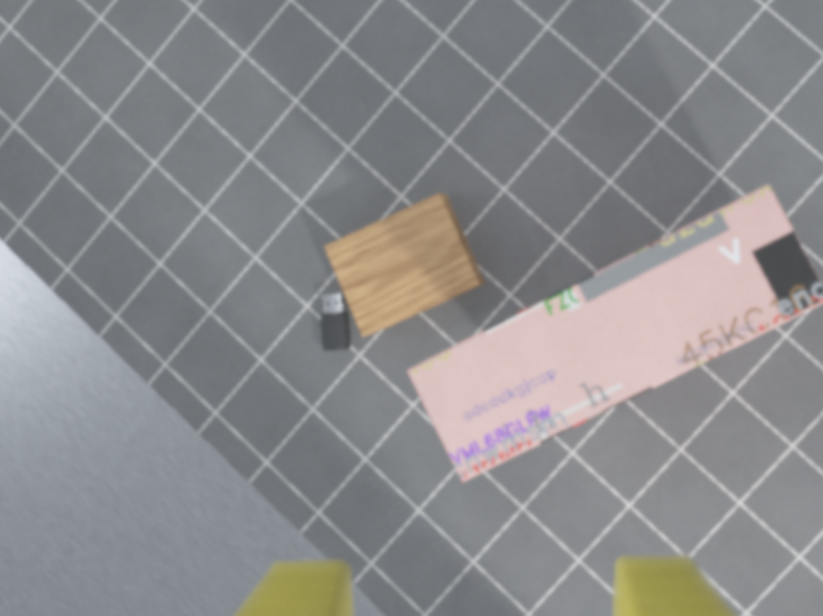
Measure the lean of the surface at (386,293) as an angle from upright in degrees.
90°
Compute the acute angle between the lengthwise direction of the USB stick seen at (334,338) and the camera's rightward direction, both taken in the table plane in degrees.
85°
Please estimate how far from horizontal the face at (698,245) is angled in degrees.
0°
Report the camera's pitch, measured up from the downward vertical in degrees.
14°
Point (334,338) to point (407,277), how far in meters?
0.06 m
